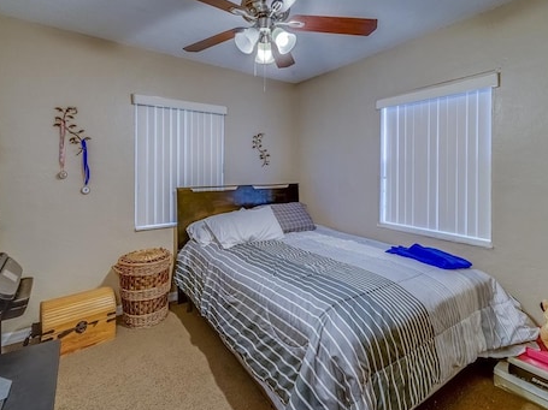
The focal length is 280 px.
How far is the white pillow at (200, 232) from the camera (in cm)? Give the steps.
Endpoints: (194, 221), (205, 246)
Physical size ≈ 24.8 cm
Size in pixels = √((205 - 194)² + (246 - 221)²) = 27 px
Depth = focal length · physical size / size in pixels = 280 · 24.8 / 27 = 257.2 cm
